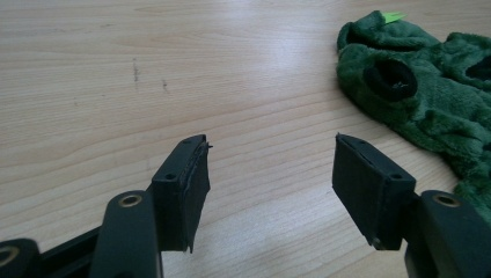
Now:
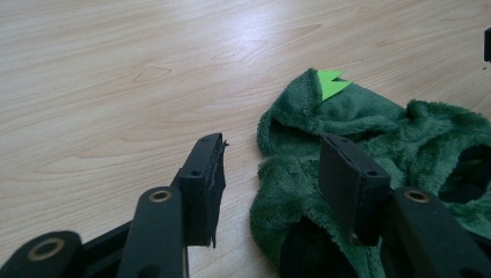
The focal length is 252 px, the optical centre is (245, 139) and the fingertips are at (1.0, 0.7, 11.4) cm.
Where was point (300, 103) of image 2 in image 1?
[368, 25]
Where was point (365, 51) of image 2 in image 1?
[414, 16]
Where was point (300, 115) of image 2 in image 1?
[369, 30]
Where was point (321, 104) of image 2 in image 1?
[384, 25]
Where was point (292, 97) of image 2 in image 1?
[362, 24]
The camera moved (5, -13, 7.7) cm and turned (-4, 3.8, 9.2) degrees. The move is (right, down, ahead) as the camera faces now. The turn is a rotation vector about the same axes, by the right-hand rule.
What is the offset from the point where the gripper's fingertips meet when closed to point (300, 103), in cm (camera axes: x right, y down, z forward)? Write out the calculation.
In image 1: (368, 25)
Lens distortion: small
With the camera's turn undone = (368, 25) rotated by (4, -3.8, -9.2) degrees = (331, -11)
Parallax in y = -11 - 103 = -114 px
Pixels from centre = -11 - 139 = -150 px
Depth = (focal length · move down - pixels from centre · move ahead) / parallax = (252 · (-13) - (-150) · 7.7) / (-114) = (-3276 - (-1155)) / (-114) = -2121 / (-114) = 18.6 cm
Right of the camera = (x - centre x) · depth / focal length = (300 - 245) · 18.6 / 252 = 4.1 cm
Down from the camera = (y - centre y) · depth / focal length = (103 - 139) · 18.6 / 252 = -2.7 cm
Offset = (right, down, depth) - fingertips = (4.1, -2.7, 18.6) - (1.0, 0.7, 11.4) = (3.1, -3.4, 7.2) cm
Between the fingers? no
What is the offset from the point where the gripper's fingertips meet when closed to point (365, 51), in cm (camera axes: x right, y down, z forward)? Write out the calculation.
In image 1: (414, 16)
Lens distortion: small
With the camera's turn undone = (414, 16) rotated by (4, -3.8, -9.2) degrees = (374, -26)
Parallax in y = -26 - 51 = -77 px
Pixels from centre = -26 - 139 = -165 px
Depth = (focal length · move down - pixels from centre · move ahead) / parallax = (252 · (-13) - (-165) · 7.7) / (-77) = (-3276 - (-1270.5)) / (-77) = -2005.5 / (-77) = 26.0 cm
Right of the camera = (x - centre x) · depth / focal length = (365 - 245) · 26.0 / 252 = 12.4 cm
Down from the camera = (y - centre y) · depth / focal length = (51 - 139) · 26.0 / 252 = -9.1 cm
Offset = (right, down, depth) - fingertips = (12.4, -9.1, 26.0) - (1.0, 0.7, 11.4) = (11.4, -9.8, 14.6) cm
Between the fingers? no
